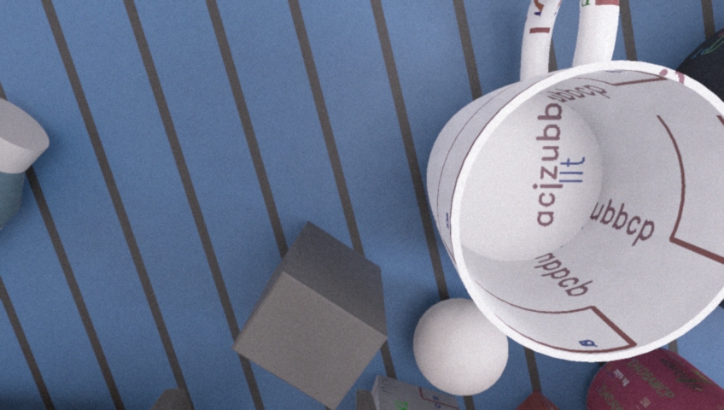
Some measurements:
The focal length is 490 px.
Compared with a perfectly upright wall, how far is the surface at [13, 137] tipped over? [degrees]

0°

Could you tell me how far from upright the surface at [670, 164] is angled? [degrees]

2°

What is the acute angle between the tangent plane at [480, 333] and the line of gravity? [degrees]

47°

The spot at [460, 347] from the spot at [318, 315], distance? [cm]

6.8 cm

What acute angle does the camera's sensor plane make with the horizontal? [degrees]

11°

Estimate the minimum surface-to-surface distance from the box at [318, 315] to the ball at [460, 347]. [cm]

2.4 cm

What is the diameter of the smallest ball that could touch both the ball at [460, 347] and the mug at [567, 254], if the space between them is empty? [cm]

1.5 cm

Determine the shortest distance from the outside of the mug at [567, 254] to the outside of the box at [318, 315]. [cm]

3.0 cm

